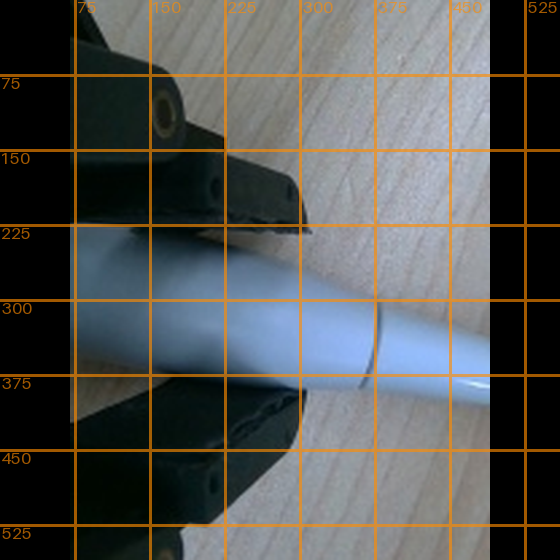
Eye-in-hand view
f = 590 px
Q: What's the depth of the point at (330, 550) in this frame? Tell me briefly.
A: Roughly 0.116 metres.
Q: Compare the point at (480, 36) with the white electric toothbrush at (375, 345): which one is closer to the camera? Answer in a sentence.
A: The white electric toothbrush at (375, 345) is closer.
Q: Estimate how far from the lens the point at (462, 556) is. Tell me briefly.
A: 0.118 metres from the camera.
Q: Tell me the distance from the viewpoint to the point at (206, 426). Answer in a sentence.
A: It's roughly 0.078 metres from the lens.
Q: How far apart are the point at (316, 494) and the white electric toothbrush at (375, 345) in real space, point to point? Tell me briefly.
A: roughly 0.043 metres
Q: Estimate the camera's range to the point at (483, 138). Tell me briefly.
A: About 0.118 metres.
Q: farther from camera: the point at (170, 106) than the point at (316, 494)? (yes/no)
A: no
